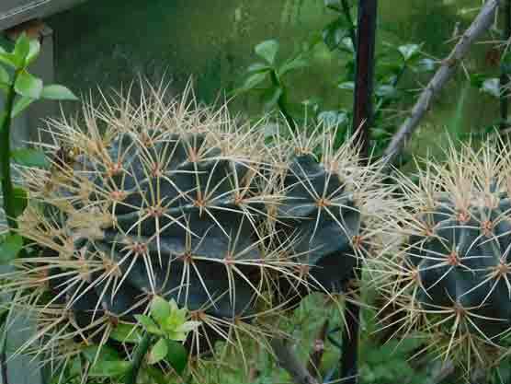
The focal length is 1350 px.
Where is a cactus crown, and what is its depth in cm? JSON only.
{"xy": [186, 220], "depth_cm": 56.6}
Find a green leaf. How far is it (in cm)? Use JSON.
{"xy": [109, 368], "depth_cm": 57.1}
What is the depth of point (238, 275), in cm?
57.6
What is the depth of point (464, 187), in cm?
60.8
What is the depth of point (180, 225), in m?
0.56
